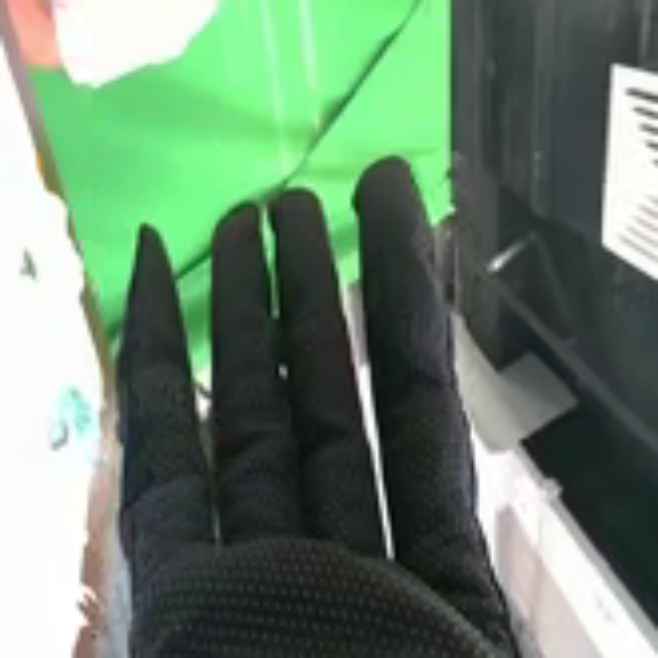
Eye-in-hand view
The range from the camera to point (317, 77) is 1.25 m.
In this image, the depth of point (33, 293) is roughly 0.33 m.
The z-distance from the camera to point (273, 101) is 1.20 m.
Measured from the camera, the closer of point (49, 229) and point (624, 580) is point (49, 229).
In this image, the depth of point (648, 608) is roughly 2.56 m.
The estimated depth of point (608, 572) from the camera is 2.66 m.
